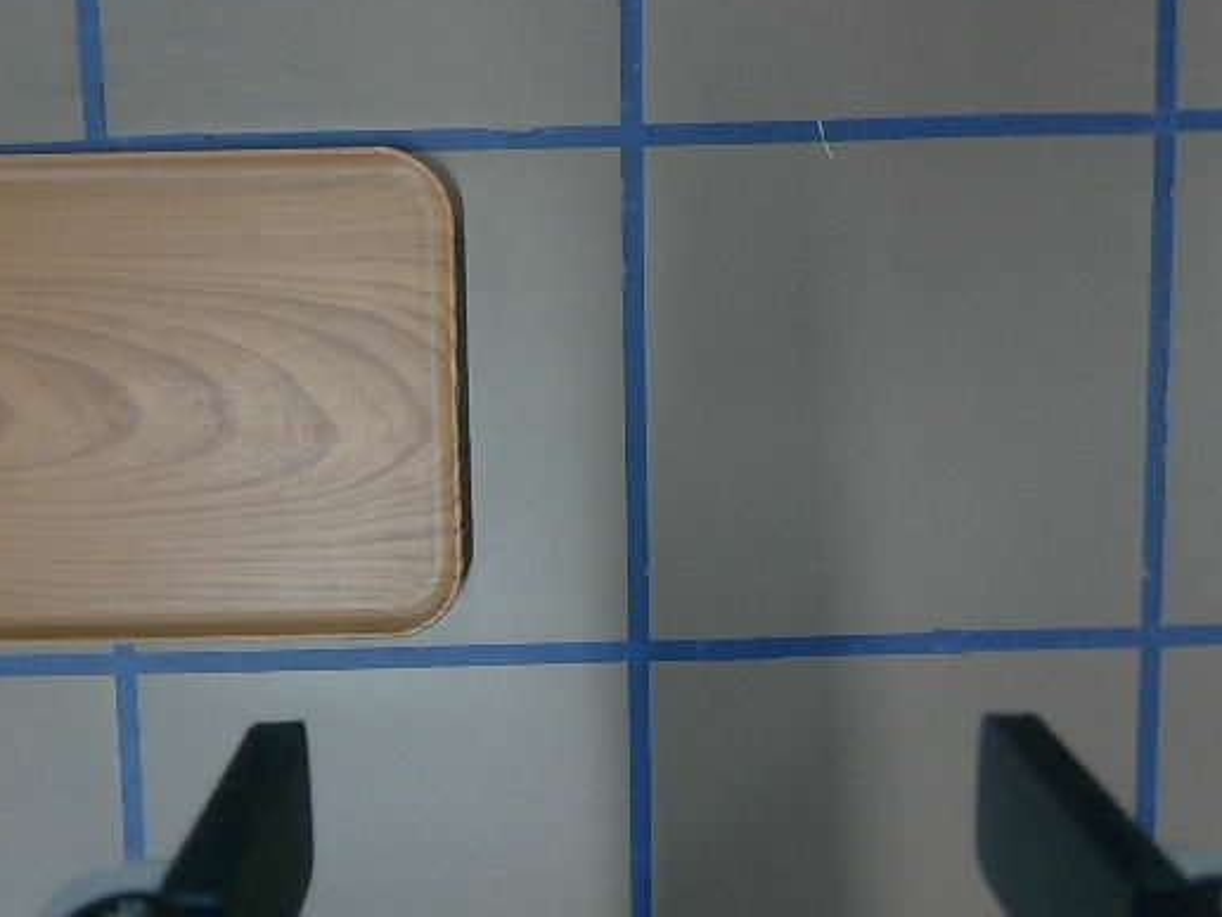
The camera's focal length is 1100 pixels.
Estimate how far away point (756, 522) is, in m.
0.514
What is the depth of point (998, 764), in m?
0.141
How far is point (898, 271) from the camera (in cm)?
50.4
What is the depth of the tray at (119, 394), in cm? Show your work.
True span ≈ 22.5 cm
Opposite edges: (120, 154), (128, 637)
Span in the image = √((128 − 120)² + (637 − 154)²) = 483 px
Distance from the camera = focal length × true span ÷ span in the image = 1100 × 22.5 ÷ 483 = 51.2 cm
